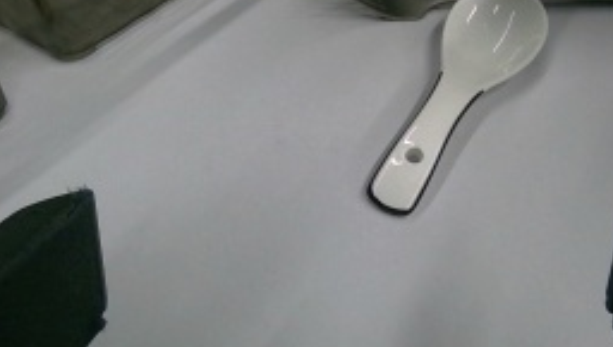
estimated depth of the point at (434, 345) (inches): 6
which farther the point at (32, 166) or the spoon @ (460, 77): spoon @ (460, 77)
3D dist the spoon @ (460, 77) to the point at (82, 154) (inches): 6
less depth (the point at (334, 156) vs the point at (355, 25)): point at (334, 156)
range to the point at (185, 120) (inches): 8
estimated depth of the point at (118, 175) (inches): 7
